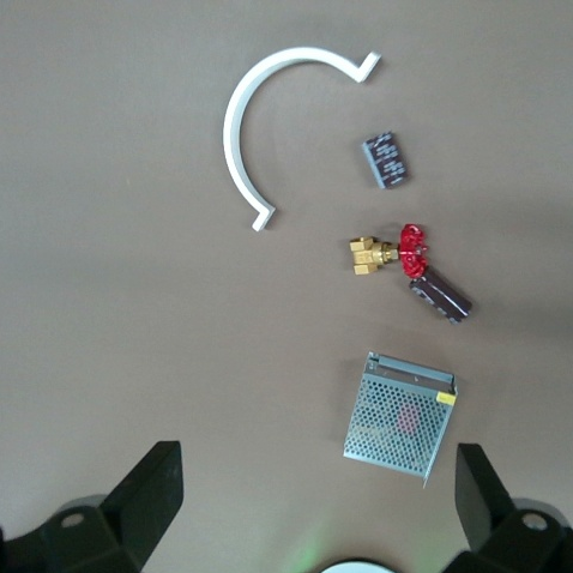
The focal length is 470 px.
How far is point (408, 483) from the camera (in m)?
0.569
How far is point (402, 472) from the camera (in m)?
0.566
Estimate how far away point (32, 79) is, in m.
0.476
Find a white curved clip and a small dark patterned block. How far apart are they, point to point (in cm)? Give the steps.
White curved clip: pixel (289, 56), depth ≈ 42.2 cm
Small dark patterned block: pixel (382, 152), depth ≈ 42.5 cm
Offset in the image plane ≈ 12.2 cm
Depth offset = 42.5 − 42.2 = 0.3 cm
Straight-line distance = √(offset in the image plane² + depth offset²) = √(12.2² + 0.3²) = 12.2 cm
